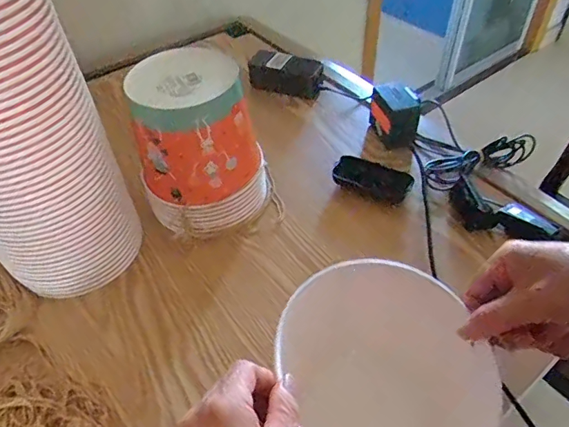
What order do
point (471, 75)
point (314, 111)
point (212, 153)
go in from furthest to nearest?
1. point (471, 75)
2. point (314, 111)
3. point (212, 153)

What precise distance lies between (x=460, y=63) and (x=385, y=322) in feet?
7.532

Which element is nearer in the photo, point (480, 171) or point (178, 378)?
point (178, 378)

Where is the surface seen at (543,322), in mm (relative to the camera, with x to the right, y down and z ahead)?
(178, 75, 308)

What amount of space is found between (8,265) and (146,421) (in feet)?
0.803

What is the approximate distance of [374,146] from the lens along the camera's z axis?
2.290 ft

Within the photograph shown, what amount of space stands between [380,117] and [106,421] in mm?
544

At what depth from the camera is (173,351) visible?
0.487 meters

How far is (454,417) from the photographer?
43.6cm

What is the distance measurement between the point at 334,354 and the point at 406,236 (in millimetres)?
198

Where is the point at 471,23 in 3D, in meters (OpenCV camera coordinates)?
(0.931, -0.944, 2.226)

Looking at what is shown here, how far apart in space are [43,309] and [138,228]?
0.142 metres

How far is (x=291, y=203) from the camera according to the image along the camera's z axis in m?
0.633

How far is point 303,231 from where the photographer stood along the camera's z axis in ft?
1.962

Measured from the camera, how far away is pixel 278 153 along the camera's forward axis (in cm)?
71.0

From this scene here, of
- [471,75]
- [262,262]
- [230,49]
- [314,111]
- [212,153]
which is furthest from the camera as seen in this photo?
[471,75]

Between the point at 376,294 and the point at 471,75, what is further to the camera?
the point at 471,75

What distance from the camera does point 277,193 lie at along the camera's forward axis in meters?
0.648

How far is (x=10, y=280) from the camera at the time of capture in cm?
53.1

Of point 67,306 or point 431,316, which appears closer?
point 431,316

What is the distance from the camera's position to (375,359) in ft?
1.500

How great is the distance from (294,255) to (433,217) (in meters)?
0.190

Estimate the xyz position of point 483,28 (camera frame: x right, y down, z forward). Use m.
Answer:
(1.015, -0.941, 2.286)
